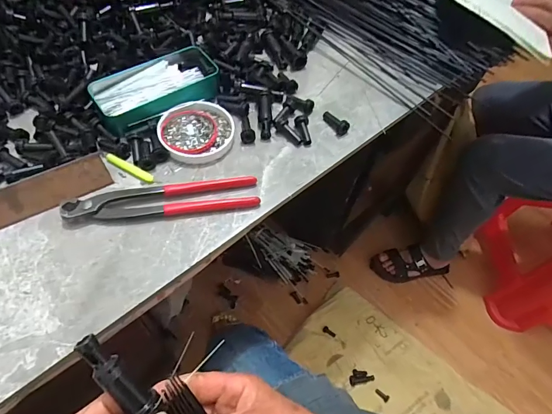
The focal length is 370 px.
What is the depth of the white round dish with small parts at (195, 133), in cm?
45.2
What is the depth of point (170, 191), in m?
0.390
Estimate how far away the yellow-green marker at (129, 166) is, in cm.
42.1
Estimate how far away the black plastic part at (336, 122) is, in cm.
48.2
